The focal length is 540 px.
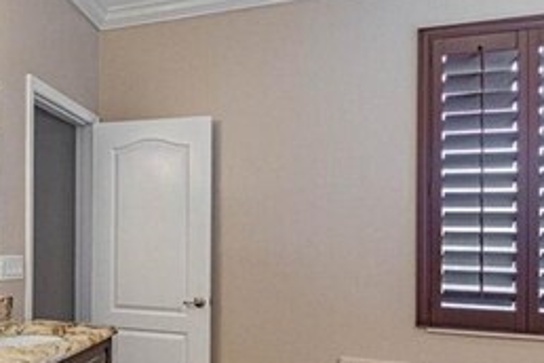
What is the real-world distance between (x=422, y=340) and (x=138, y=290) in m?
1.53

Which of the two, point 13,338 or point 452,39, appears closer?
point 13,338

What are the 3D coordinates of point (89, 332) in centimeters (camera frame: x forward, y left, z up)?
(204, 74, -61)

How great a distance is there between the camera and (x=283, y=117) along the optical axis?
3239mm

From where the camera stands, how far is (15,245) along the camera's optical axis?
7.28 ft

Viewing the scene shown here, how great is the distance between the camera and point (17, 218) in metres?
2.24

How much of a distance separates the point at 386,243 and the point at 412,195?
0.28 metres

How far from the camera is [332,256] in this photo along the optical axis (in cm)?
314

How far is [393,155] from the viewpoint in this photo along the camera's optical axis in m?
3.14

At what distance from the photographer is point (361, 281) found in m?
3.11

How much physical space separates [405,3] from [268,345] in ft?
6.55

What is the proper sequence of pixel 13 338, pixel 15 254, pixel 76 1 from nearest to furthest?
pixel 13 338, pixel 15 254, pixel 76 1

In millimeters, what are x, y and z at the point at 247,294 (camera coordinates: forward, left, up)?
(3174, 171, -659)

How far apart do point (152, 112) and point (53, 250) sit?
41.7 inches

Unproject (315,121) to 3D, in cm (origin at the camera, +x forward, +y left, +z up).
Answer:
(322, -19, 33)

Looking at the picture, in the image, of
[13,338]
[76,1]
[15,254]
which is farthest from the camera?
[76,1]

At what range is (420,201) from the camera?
3.09m

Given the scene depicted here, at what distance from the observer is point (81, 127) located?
126 inches

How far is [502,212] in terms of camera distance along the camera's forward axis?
9.95 feet

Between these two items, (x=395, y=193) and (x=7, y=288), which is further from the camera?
(x=395, y=193)

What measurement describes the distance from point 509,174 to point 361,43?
98cm

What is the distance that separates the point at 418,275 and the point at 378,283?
195 millimetres
